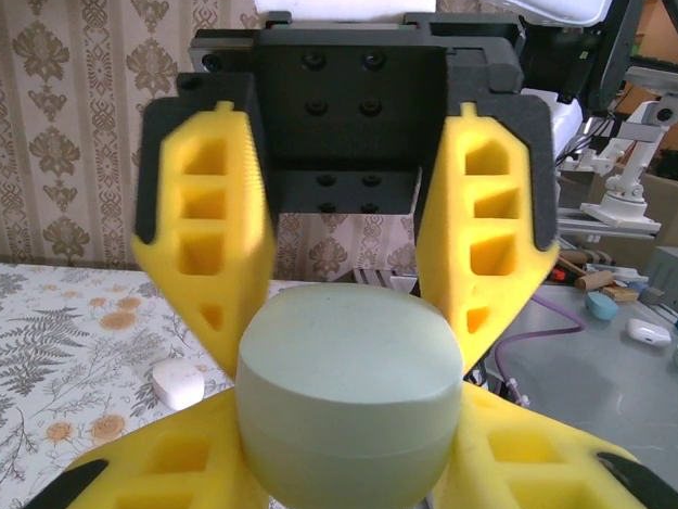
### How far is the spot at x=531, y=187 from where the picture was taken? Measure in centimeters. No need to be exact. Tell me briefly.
From where the picture was taken, the spot at x=531, y=187 is about 10 cm away.

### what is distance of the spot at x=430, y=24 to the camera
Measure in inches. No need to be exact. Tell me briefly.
The distance from the camera to the spot at x=430, y=24 is 5 in.

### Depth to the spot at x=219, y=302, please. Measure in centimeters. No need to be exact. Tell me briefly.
The spot at x=219, y=302 sits 9 cm from the camera.

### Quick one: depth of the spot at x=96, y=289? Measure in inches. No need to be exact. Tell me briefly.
The spot at x=96, y=289 is at a depth of 23 in.

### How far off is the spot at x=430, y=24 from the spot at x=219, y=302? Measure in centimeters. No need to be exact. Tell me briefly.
distance from the spot at x=219, y=302 to the spot at x=430, y=24 is roughly 10 cm

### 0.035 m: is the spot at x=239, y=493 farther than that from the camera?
yes

